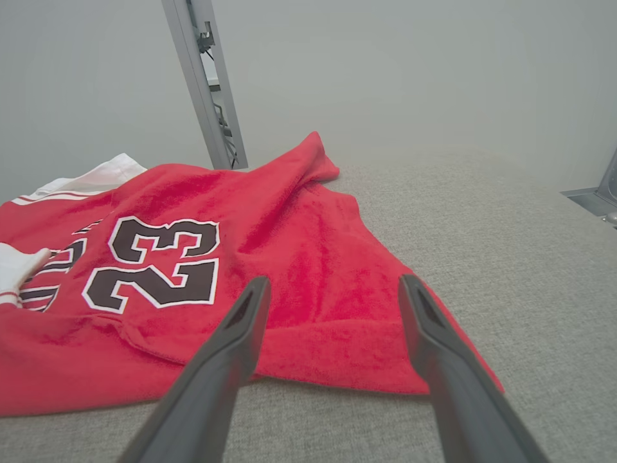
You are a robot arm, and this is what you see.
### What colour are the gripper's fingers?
The gripper's fingers are dark grey.

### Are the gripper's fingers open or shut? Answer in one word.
Open

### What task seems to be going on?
The robot seems to be handling a garment, perhaps to flatten or fold it.

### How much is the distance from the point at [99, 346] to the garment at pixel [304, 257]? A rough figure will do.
about 12 centimetres

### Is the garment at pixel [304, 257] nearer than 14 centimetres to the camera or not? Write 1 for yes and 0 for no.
0

